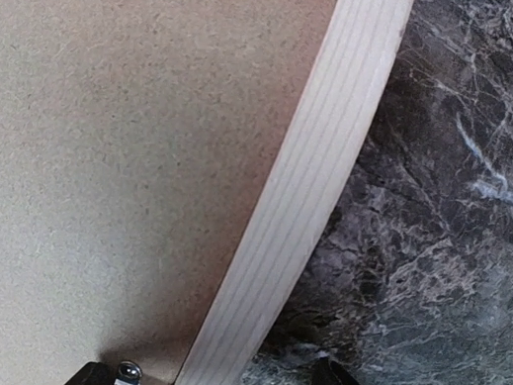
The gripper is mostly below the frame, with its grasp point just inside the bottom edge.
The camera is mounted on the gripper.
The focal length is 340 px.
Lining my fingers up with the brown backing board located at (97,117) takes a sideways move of 3.1 centimeters to the left.
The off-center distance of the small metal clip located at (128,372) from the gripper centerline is 2.7 centimeters to the left.
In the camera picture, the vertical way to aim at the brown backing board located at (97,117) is up.
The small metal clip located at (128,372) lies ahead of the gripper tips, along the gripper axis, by 0.5 centimeters.
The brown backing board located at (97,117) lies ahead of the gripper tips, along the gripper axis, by 2.7 centimeters.
